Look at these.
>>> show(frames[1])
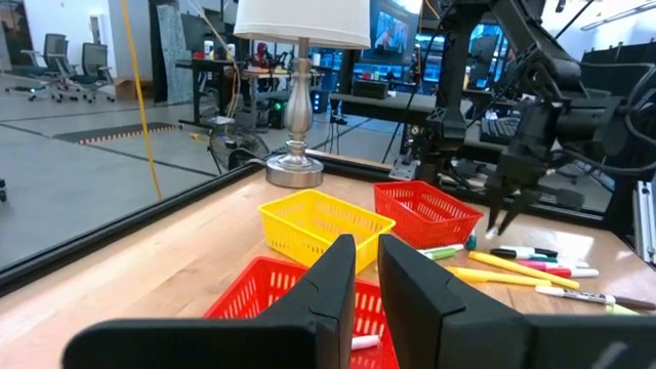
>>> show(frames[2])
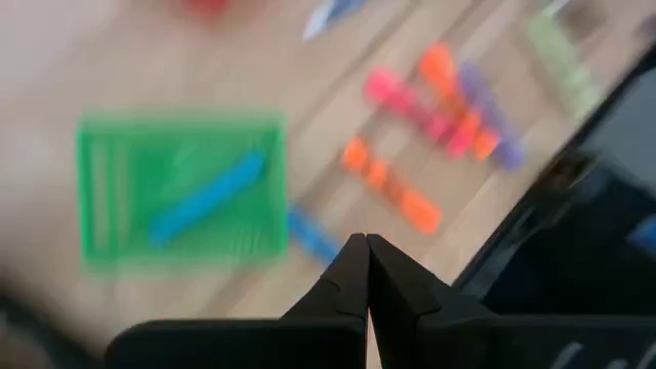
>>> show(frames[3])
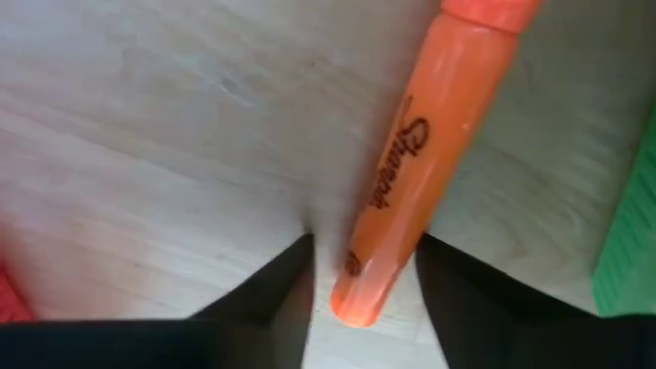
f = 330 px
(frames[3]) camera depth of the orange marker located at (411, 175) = 75 mm
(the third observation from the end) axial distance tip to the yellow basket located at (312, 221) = 376 mm
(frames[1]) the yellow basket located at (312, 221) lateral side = left
